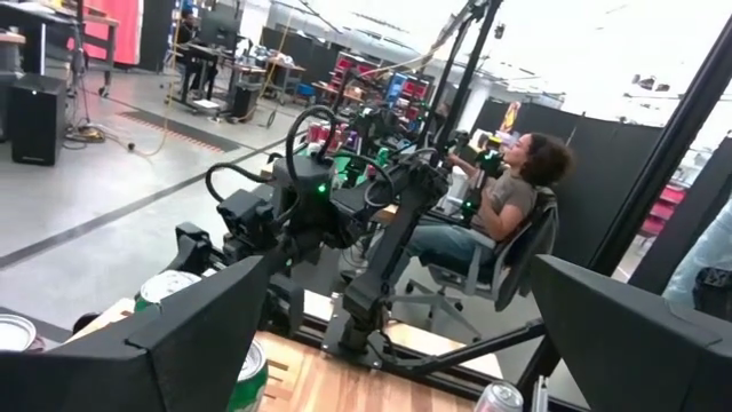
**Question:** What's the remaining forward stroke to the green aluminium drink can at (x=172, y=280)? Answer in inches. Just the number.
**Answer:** 8.5

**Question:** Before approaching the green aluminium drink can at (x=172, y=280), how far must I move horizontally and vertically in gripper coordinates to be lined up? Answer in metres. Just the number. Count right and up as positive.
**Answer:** -0.202, -0.133

